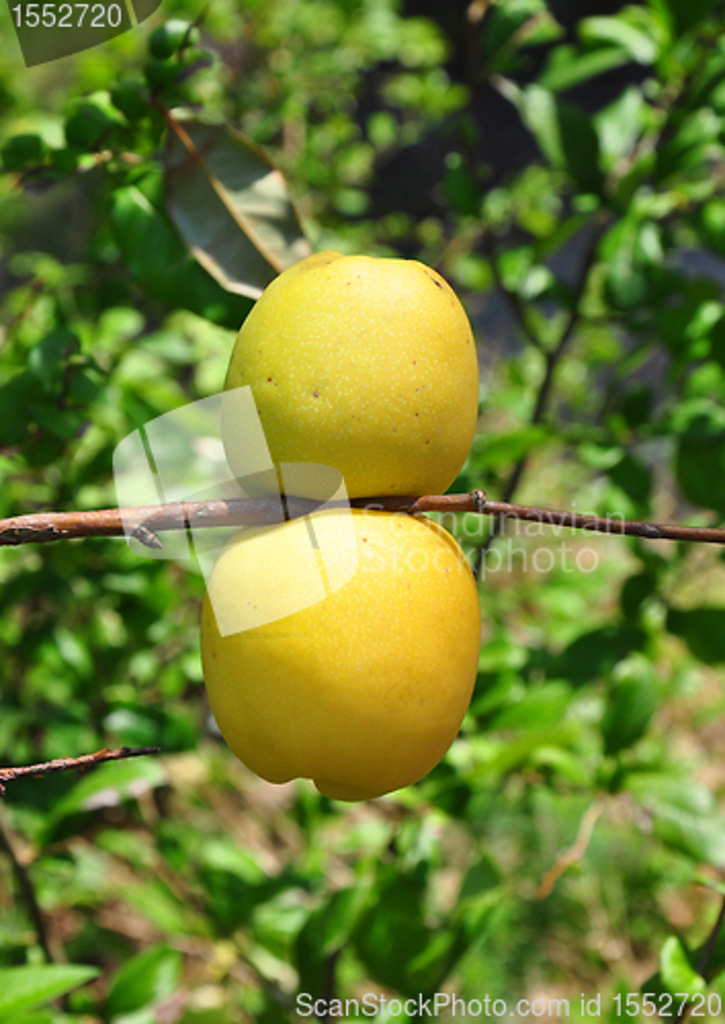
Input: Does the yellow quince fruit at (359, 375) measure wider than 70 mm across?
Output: no
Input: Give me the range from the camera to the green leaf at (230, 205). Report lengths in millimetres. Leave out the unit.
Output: 213
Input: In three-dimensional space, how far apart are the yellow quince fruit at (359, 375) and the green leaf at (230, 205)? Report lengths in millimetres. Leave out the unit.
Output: 69
